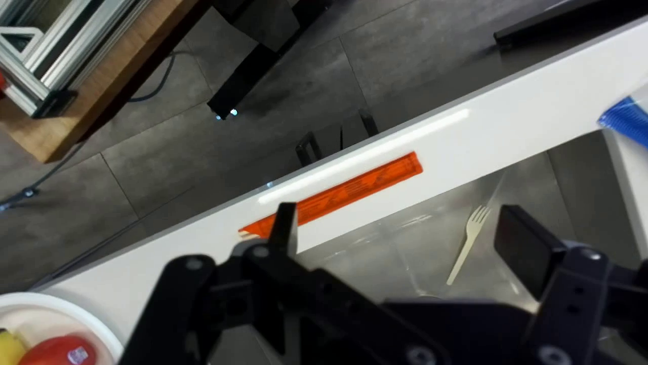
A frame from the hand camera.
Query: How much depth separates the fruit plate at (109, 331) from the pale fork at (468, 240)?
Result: About 15.7 cm.
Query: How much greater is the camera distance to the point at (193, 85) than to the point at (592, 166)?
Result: About 73.2 cm.
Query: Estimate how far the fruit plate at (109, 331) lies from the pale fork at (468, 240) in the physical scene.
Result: About 54.0 cm.
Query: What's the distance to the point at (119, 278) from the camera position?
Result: About 45.8 cm.
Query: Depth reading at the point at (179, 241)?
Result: About 44.4 cm.
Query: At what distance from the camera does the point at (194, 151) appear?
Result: About 130.3 cm.
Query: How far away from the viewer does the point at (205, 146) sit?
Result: About 129.7 cm.
